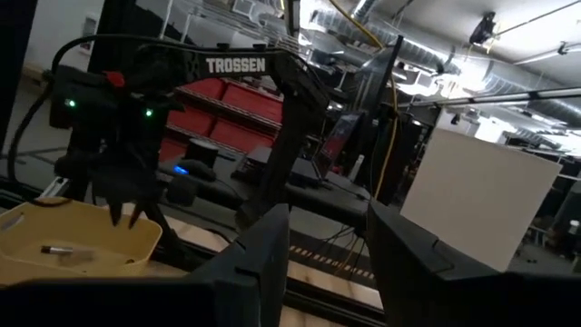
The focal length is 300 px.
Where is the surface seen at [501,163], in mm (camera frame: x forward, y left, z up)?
(352, -252, 3)

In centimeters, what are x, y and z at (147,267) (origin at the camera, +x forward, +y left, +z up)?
(53.6, 26.5, -18.6)

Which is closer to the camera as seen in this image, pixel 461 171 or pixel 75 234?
pixel 461 171

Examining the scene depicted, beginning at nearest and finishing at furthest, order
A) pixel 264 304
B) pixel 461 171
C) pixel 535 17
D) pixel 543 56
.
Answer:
pixel 264 304 → pixel 461 171 → pixel 535 17 → pixel 543 56

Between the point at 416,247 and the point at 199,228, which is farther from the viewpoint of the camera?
the point at 199,228

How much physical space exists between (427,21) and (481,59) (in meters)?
0.95

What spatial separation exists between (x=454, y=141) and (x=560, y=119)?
533.8 centimetres

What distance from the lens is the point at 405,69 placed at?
4.60 meters

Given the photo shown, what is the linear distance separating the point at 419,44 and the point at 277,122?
3.02m

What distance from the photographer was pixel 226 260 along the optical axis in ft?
0.21

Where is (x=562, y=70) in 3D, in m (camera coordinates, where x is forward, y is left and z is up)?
(3.780, -3.488, 1.231)

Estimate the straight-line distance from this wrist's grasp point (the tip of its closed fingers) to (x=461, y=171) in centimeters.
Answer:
34.3

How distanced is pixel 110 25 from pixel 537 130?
5.58 meters

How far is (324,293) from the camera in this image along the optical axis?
0.64 metres

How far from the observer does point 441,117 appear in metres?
4.75

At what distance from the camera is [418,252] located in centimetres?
6.8

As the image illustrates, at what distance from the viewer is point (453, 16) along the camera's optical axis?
12.421ft

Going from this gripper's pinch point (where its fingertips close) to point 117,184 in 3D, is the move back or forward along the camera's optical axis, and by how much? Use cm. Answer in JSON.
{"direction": "forward", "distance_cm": 25.4}

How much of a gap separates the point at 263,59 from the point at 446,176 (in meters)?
0.32

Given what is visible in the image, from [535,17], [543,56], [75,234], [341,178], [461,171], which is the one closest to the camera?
[461,171]

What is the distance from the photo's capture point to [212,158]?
106.5 centimetres

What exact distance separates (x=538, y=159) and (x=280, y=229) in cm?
39.2

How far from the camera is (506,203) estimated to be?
0.36m

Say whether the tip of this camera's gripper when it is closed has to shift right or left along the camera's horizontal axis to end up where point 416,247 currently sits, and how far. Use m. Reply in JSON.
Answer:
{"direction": "right", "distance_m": 0.019}

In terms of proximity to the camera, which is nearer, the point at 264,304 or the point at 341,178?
the point at 264,304

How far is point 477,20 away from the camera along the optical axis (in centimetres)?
371.2

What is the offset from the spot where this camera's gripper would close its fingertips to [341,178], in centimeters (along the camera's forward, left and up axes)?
(115.3, -20.0, -3.6)
